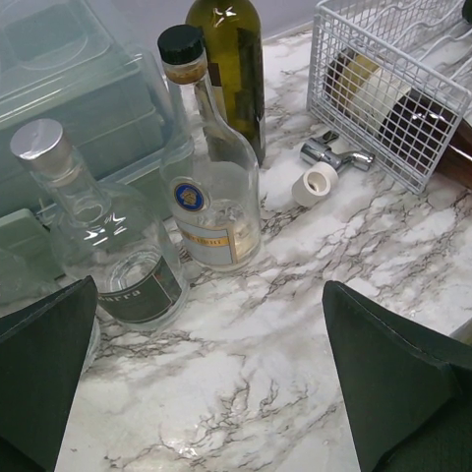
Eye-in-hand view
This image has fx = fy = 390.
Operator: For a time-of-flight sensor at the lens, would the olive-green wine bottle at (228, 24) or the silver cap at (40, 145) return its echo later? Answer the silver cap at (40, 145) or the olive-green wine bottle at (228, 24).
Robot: the olive-green wine bottle
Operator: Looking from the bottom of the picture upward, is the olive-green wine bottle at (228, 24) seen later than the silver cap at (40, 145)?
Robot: yes
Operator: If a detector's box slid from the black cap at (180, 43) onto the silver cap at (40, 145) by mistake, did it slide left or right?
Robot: left
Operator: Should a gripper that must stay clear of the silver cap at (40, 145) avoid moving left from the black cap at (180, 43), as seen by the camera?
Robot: yes
